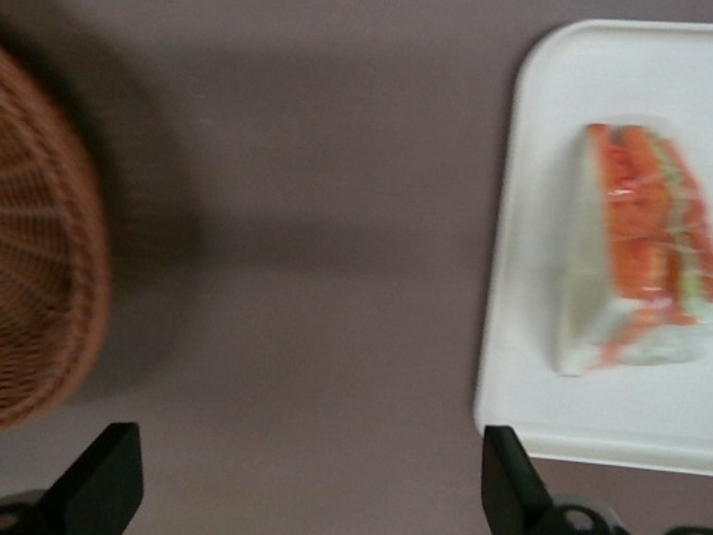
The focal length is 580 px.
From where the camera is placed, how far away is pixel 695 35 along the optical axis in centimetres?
27.4

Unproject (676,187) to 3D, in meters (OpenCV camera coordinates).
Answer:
(0.144, -0.036, 0.258)

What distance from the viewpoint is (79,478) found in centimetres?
12.1

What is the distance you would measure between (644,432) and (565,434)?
49 millimetres

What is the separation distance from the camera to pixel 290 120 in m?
0.32

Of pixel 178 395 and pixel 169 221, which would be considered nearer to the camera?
pixel 169 221

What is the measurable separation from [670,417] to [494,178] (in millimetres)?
194

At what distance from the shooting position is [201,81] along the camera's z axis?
31.5 cm

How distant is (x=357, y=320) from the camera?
0.37 metres

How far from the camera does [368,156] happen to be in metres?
0.32

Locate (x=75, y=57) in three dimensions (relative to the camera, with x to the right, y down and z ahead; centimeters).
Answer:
(-15.7, -11.7, 31.8)

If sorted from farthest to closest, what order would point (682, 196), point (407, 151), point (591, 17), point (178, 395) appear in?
point (178, 395), point (407, 151), point (591, 17), point (682, 196)

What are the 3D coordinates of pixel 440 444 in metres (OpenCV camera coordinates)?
(0.057, 0.121, 0.401)

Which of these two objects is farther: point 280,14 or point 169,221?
point 169,221

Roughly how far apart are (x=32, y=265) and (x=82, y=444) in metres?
0.16

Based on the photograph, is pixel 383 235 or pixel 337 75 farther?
pixel 383 235

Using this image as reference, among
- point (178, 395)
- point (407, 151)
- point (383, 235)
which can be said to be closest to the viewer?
point (407, 151)

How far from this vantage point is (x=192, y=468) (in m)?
0.44

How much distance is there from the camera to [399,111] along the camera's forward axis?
30.9 centimetres

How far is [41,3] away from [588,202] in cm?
30.8

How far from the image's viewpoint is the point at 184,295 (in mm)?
376

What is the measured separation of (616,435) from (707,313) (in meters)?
0.18

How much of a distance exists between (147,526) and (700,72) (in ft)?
1.64
